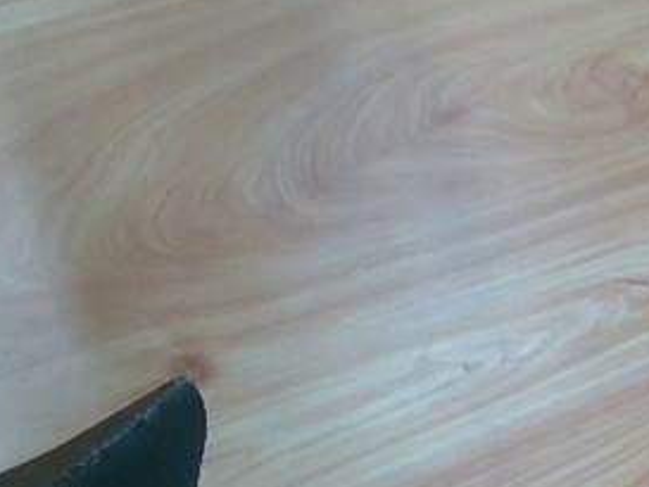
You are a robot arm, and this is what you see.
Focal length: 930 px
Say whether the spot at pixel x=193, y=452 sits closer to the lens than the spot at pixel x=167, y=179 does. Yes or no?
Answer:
Yes
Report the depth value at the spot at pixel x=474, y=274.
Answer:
Around 34 cm
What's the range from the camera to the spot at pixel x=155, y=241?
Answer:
Around 31 cm
